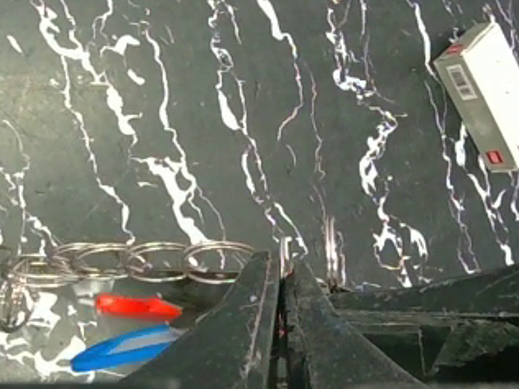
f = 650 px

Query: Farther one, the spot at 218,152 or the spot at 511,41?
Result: spot at 511,41
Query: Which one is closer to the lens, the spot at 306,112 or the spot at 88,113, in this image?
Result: spot at 88,113
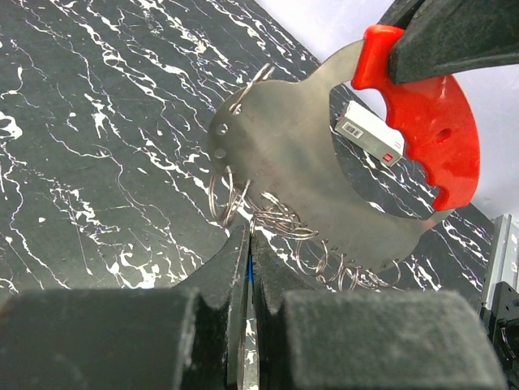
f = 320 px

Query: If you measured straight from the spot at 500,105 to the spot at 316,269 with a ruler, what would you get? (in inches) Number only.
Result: 18.1
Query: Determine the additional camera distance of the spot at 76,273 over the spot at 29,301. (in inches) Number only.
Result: 8.8
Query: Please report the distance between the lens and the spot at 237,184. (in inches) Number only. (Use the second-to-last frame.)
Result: 16.6
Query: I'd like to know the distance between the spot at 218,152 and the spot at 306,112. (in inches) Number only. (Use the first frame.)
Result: 3.0
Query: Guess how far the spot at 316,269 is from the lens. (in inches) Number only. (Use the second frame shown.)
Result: 13.7
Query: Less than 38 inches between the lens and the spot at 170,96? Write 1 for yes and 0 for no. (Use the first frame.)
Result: 1
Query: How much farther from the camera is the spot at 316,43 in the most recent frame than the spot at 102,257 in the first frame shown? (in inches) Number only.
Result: 11.2
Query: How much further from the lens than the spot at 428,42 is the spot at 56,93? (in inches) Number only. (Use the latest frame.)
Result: 9.6
